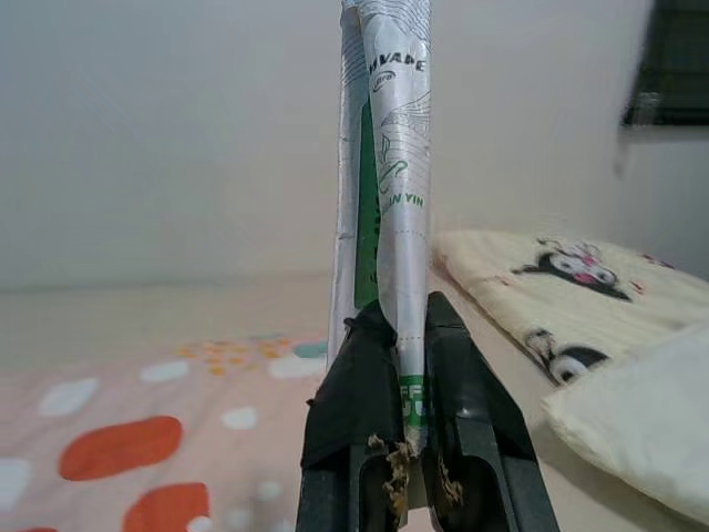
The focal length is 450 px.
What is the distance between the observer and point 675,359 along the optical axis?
0.557m

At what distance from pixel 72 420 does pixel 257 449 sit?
0.140m

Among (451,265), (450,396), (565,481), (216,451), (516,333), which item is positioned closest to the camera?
(450,396)

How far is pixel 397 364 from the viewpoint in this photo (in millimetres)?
75

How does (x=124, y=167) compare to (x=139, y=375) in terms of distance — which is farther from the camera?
(x=124, y=167)

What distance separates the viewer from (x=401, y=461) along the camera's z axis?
6.3 centimetres

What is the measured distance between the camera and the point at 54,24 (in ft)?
2.606

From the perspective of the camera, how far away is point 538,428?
22.12 inches

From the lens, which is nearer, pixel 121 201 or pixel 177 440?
pixel 177 440

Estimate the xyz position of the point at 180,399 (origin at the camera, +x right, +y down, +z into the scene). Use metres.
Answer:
(-0.142, 0.116, 0.360)

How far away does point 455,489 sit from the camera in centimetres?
6.4

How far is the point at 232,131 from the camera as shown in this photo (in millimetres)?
859

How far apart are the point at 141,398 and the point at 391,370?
35.0 centimetres

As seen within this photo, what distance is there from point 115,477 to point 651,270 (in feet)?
3.424

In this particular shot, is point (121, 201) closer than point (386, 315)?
No

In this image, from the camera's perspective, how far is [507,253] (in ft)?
3.188

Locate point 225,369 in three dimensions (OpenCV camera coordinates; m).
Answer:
(-0.119, 0.104, 0.408)

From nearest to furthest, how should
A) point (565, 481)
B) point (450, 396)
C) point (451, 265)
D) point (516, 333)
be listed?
point (450, 396) < point (565, 481) < point (516, 333) < point (451, 265)

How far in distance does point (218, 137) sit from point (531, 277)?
673 millimetres

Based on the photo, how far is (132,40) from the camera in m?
0.805

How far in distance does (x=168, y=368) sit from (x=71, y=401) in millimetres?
77

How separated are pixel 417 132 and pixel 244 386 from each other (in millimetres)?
337

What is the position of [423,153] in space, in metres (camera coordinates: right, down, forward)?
(0.015, -0.023, 0.098)
